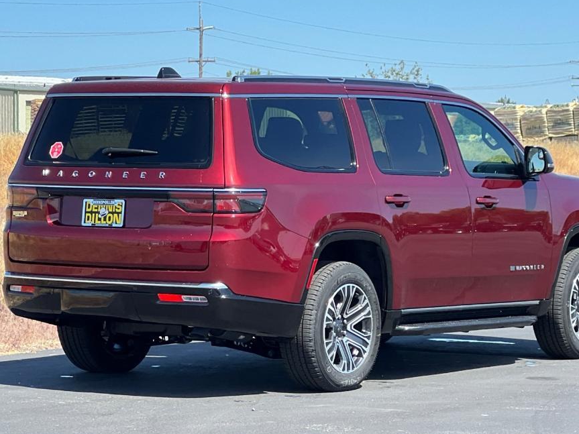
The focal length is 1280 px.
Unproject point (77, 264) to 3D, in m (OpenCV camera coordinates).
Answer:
(-1.28, 0.29, 7.76)

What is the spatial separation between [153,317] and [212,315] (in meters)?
0.37

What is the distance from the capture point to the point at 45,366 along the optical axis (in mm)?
9347

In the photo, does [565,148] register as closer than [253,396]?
No

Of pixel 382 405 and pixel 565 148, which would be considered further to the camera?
pixel 565 148

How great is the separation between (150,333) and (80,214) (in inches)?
34.4

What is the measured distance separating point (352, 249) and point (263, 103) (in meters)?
1.19

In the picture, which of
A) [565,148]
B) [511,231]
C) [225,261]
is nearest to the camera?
[225,261]

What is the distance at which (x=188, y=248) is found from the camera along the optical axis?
7.40m

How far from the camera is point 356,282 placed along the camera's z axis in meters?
8.12

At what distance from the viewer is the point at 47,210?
7.93m

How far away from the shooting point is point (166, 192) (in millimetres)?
7495

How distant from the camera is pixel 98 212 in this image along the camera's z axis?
7.73m

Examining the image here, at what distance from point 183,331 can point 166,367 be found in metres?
1.69

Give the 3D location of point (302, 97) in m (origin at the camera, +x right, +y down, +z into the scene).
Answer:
(0.08, -0.76, 8.21)

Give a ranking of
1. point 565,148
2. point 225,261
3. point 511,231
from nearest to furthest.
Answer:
point 225,261 < point 511,231 < point 565,148

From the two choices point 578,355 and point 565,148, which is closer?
point 578,355

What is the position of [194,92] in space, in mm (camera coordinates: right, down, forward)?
(-569, -746, 7722)

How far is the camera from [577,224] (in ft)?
32.2

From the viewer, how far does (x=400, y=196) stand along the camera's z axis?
27.5 feet

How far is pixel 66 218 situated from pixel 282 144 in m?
1.40

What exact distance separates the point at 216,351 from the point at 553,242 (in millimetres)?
2820

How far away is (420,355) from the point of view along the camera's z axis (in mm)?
10160
